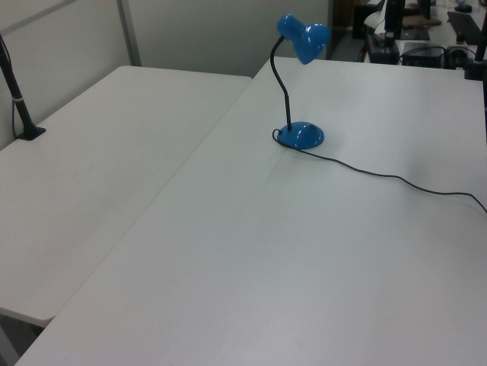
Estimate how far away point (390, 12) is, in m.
1.022
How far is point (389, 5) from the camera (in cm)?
100.9
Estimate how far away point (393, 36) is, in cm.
106.0
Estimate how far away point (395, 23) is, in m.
1.021
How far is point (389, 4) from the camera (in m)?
1.007
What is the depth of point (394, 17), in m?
1.016
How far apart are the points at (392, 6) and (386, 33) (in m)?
0.063
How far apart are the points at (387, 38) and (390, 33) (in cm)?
1.2
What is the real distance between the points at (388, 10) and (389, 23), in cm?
12.8
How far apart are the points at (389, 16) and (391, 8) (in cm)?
1.8
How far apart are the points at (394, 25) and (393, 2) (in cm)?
4.8
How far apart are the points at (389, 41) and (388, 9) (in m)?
0.076
